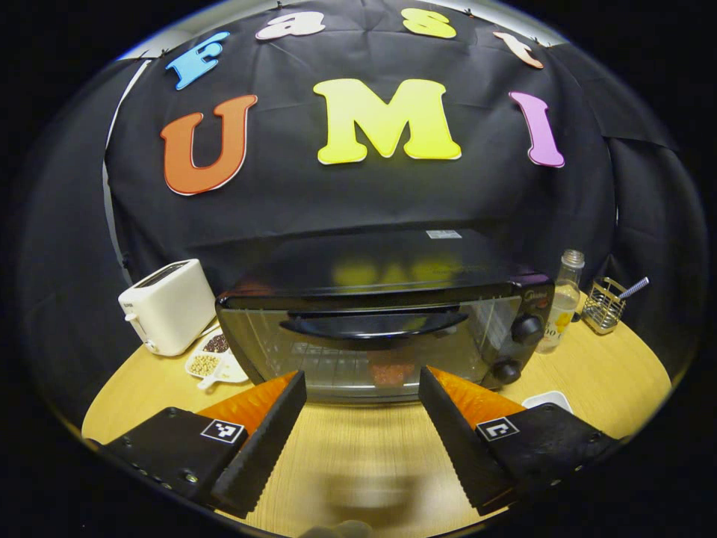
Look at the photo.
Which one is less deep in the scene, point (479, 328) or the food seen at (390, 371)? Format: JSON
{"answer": "point (479, 328)"}
